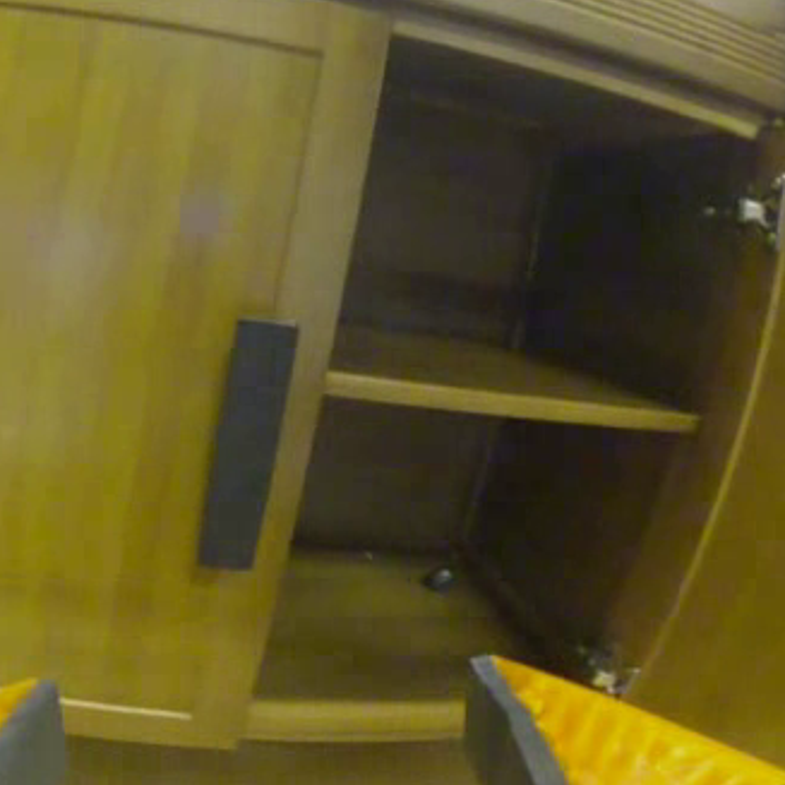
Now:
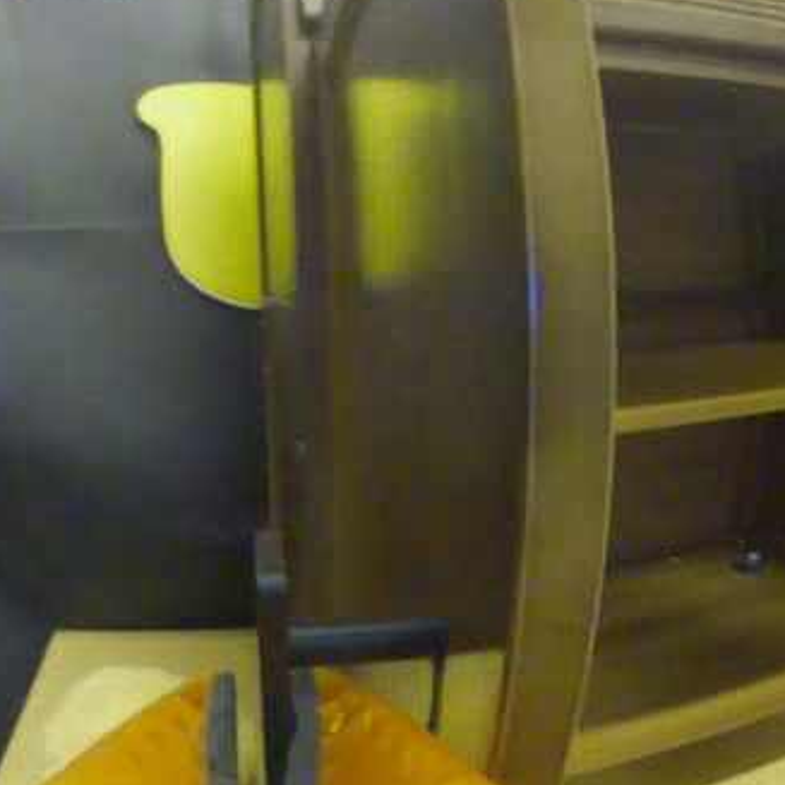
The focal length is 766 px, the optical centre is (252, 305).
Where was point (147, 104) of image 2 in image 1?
out of view
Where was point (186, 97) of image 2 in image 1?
hidden
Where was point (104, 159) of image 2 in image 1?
out of view
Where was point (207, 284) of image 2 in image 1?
out of view
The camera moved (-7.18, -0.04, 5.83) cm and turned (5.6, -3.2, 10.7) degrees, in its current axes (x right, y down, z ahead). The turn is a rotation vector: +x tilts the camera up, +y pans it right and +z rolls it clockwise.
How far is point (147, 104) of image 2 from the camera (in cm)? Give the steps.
In image 1: out of view, so can't triangulate
Depth by eye ≈ 86.5 cm
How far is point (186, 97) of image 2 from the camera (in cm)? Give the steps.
In image 1: hidden, so can't triangulate
Depth by eye ≈ 86.4 cm
